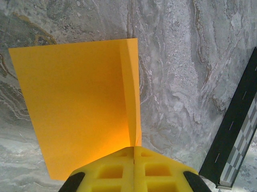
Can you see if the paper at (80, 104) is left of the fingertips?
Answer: Yes
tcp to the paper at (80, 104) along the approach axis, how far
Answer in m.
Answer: Roughly 0.033 m
